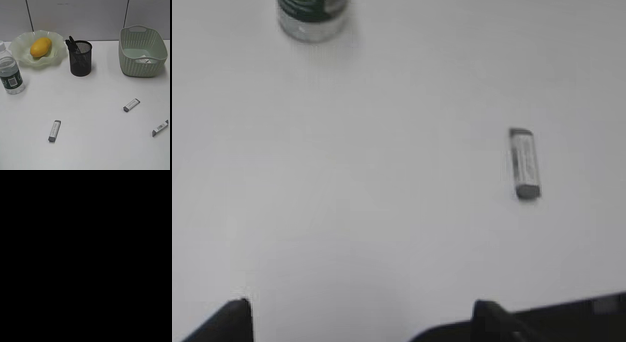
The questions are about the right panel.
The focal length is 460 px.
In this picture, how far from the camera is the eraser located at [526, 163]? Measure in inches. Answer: 14.2
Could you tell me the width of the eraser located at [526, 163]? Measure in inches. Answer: 0.7
